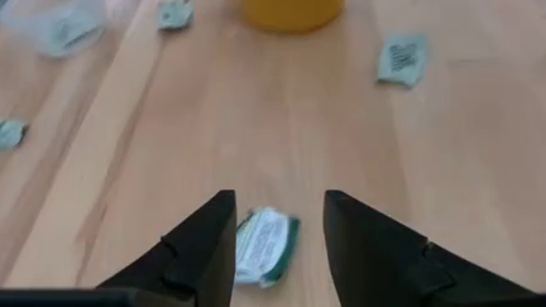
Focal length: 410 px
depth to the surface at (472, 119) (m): 0.28
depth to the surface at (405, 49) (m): 0.33
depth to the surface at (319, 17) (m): 0.35
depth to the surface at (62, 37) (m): 0.36
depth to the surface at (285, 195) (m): 0.26
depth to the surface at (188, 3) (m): 0.41
